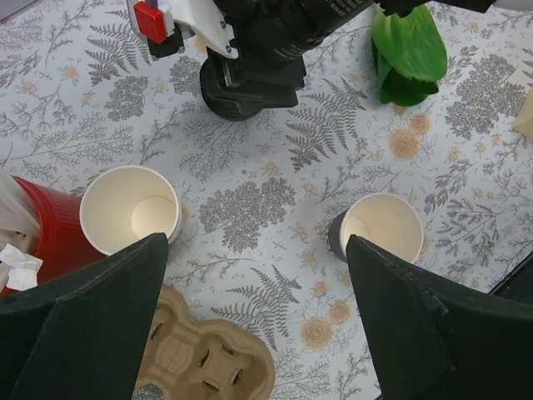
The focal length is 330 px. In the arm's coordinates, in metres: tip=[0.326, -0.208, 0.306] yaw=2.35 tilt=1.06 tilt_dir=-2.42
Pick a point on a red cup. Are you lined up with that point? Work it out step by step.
Red cup: pixel (65, 252)
Where the gripper would land if lowered straight down: (235, 255)
Error right in the picture: about -0.163 m
Error up in the picture: about -0.002 m
Picture right, in the arm's axes = (cos(yaw), sin(yaw)) = (cos(2.35), sin(2.35)) = (-0.703, 0.711)
Picture up, in the arm's axes = (-sin(yaw), cos(yaw)) = (-0.711, -0.703)
Move = error right * picture right + error up * picture up = -0.163 * (-0.703, 0.711) + (-0.002) * (-0.711, -0.703) = (0.116, -0.114) m
Goal = tip + move = (0.326, -0.208) + (0.116, -0.114) = (0.442, -0.322) m
Distance to move = sqrt(0.116^2 + (-0.114)^2) = 0.163 m
Lined up (within 0.02 m)? 0.163 >= 0.02, so no
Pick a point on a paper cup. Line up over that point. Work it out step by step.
Paper cup: pixel (130, 203)
Where the gripper would land if lowered straight down: (235, 255)
Error right in the picture: about -0.126 m
Error up in the picture: about 0.056 m
Picture right, in the arm's axes = (cos(yaw), sin(yaw)) = (cos(2.35), sin(2.35)) = (-0.703, 0.711)
Picture up, in the arm's axes = (-sin(yaw), cos(yaw)) = (-0.711, -0.703)
Move = error right * picture right + error up * picture up = -0.126 * (-0.703, 0.711) + 0.056 * (-0.711, -0.703) = (0.049, -0.129) m
Goal = tip + move = (0.326, -0.208) + (0.049, -0.129) = (0.375, -0.337) m
Distance to move = sqrt(0.049^2 + (-0.129)^2) = 0.138 m
Lined up before the move (within 0.02 m)? 0.138 >= 0.02, so no
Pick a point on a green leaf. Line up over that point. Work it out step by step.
Green leaf: pixel (410, 42)
Where the gripper would land if lowered straight down: (235, 255)
Error right in the picture: about 0.215 m
Error up in the picture: about 0.269 m
Picture right, in the arm's axes = (cos(yaw), sin(yaw)) = (cos(2.35), sin(2.35)) = (-0.703, 0.711)
Picture up, in the arm's axes = (-sin(yaw), cos(yaw)) = (-0.711, -0.703)
Move = error right * picture right + error up * picture up = 0.215 * (-0.703, 0.711) + 0.269 * (-0.711, -0.703) = (-0.342, -0.036) m
Goal = tip + move = (0.326, -0.208) + (-0.342, -0.036) = (-0.016, -0.244) m
Distance to move = sqrt((-0.342)^2 + (-0.036)^2) = 0.344 m
Lined up before the move (within 0.02 m)? 0.344 >= 0.02, so no
